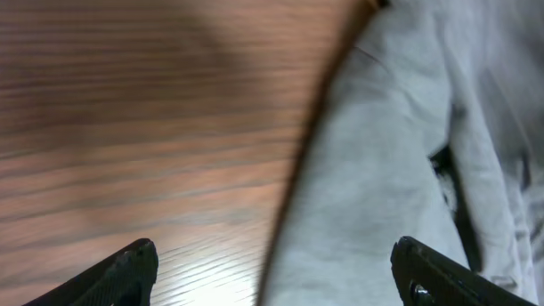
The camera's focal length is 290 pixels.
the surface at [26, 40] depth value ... 5.7 in
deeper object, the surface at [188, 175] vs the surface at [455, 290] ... The surface at [188, 175]
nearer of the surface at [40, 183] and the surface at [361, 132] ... The surface at [40, 183]
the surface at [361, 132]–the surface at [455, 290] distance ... 5.3 in
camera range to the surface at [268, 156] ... 7.5 in
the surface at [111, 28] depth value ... 6.2 in
